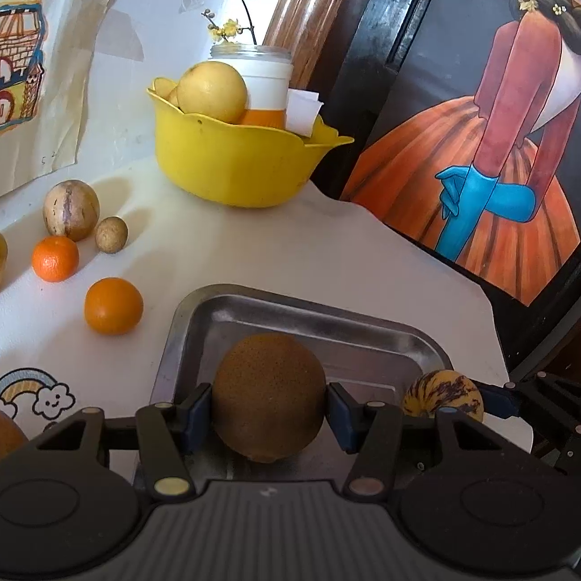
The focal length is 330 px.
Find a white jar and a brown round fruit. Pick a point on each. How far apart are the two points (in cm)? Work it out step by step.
White jar: pixel (264, 67), depth ≈ 23.7 cm
Brown round fruit: pixel (269, 384), depth ≈ 13.2 cm
Difference in the image plane ≈ 24.5 cm
Depth difference = 23.7 - 13.2 = 10.5 cm
Total distance = √(difference in the image plane² + depth difference²) = √(24.5² + 10.5²) = 26.7 cm
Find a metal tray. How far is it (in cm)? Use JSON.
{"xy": [376, 358], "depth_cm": 23.6}
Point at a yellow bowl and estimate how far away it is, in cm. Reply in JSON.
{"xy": [247, 166], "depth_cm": 26.8}
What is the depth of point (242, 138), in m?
0.239
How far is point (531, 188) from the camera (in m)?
0.521
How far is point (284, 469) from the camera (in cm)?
15.9
